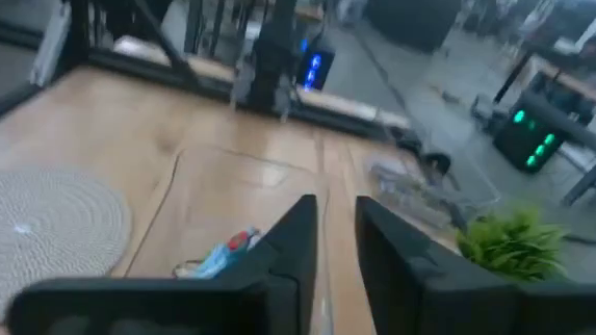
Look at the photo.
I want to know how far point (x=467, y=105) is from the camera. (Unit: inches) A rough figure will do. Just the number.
157
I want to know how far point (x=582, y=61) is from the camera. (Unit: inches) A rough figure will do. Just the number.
120
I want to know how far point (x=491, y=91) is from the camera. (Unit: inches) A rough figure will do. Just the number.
171
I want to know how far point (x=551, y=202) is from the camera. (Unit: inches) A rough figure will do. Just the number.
103
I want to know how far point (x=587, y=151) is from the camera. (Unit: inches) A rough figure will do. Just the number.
109
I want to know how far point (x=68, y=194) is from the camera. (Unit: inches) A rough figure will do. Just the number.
16
